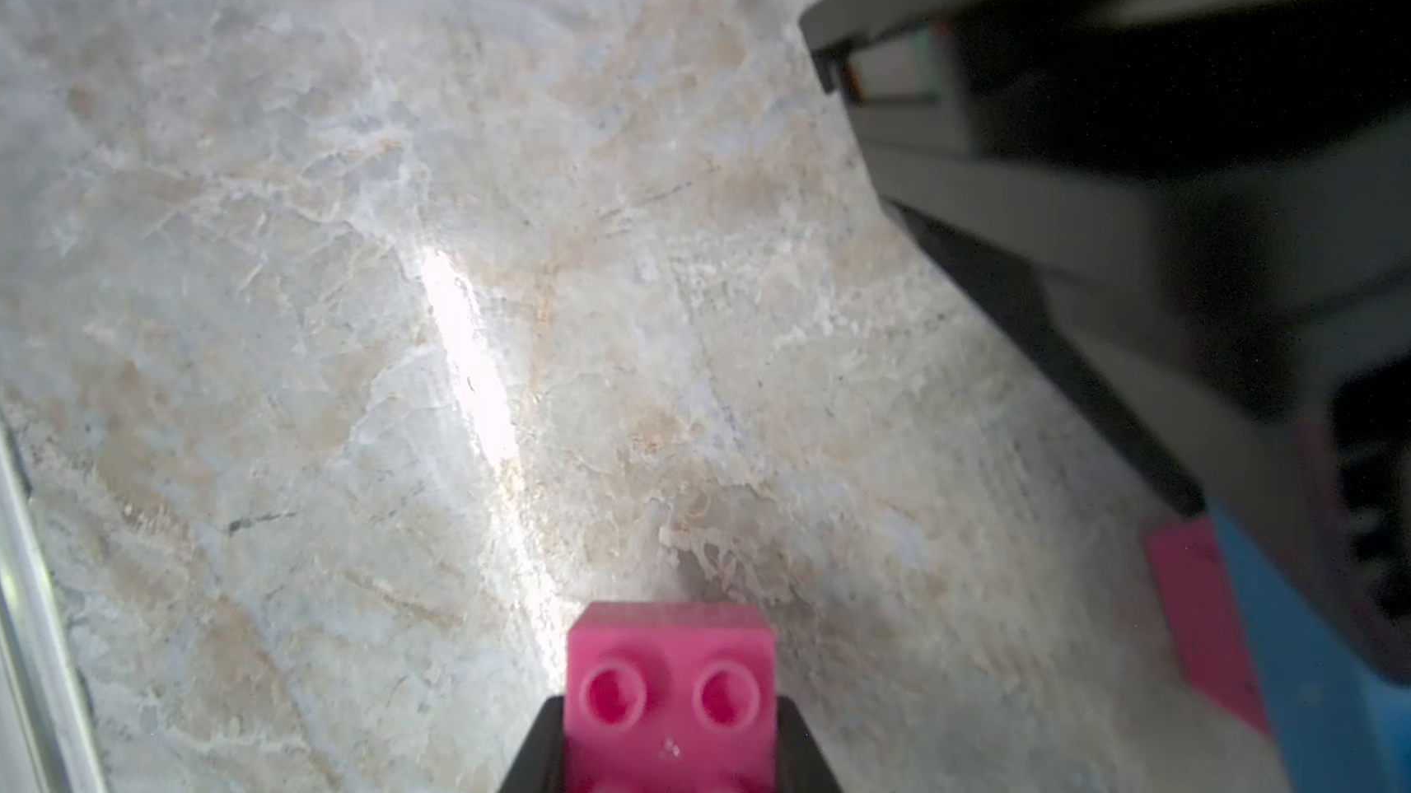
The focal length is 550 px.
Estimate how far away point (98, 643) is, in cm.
14.7
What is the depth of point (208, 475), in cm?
14.3
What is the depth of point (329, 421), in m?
0.138
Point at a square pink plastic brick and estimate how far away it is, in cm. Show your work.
Pixel: (670, 701)
Edge pixels: (565, 746), (775, 746)
Apparent span = 775 − 565 = 210 px
True span ≈ 3.2 cm
Depth = focal length × true span ÷ apparent span = 550 × 3.2 ÷ 210 = 8.4 cm
